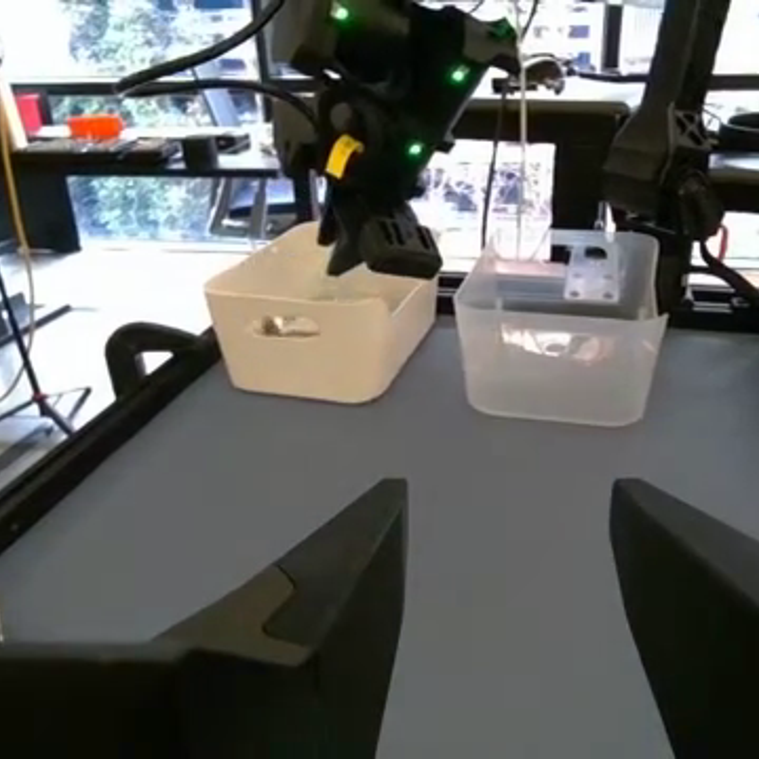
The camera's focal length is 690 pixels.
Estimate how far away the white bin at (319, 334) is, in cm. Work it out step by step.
Actual size ~ 15.3 cm
Edge pixels: (215, 276), (402, 365)
Size in pixels = sqrt((402 - 215)**2 + (365 - 276)**2) = 207 px
Distance = focal length * actual size / size in pixels = 690 * 15.3 / 207 = 51.0 cm
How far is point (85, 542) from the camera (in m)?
0.364
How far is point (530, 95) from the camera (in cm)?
107.2
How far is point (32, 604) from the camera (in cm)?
32.6
